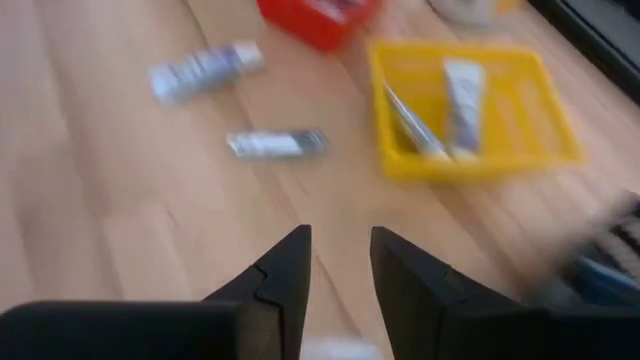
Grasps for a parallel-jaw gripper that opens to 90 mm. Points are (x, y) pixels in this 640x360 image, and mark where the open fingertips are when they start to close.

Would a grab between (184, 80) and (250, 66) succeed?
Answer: No

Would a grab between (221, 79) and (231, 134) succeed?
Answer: No

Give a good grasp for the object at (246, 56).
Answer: [[216, 51], [226, 94]]

